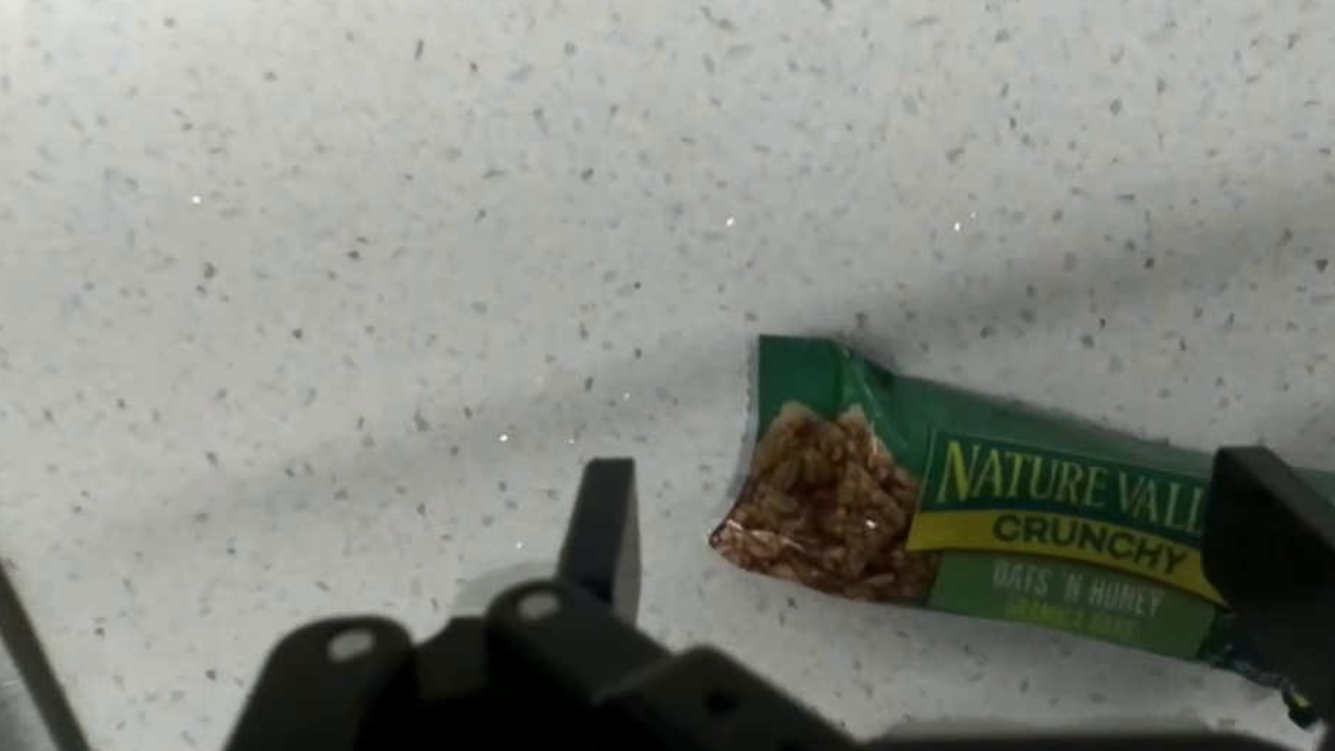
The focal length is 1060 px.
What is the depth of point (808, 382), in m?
0.204
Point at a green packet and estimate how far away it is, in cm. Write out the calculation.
Position in the image: (935, 496)
Endpoints: (996, 617), (1045, 410)
Size in pixels = sqrt((1045 - 996)^2 + (617 - 410)^2) = 213 px
True size: about 4.1 cm
Distance = focal length * true size / size in pixels = 1060 * 4.1 / 213 = 20.4 cm
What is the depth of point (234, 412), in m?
0.227
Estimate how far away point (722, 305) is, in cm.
21.4
